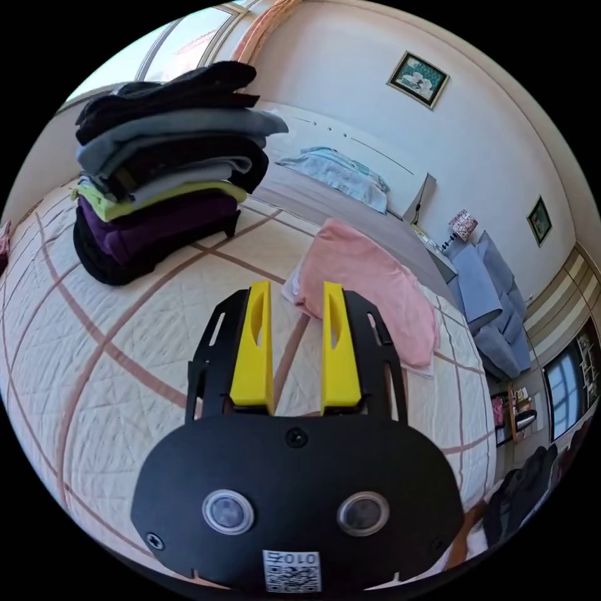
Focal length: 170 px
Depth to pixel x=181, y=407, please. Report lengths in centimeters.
about 12.1 cm
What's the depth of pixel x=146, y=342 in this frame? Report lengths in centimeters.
about 14.0 cm
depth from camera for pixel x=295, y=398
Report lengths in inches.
about 6.6 in
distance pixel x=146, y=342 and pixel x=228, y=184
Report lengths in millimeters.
about 296 mm
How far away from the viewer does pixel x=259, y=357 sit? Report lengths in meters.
about 0.073 m
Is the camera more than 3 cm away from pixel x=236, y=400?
yes
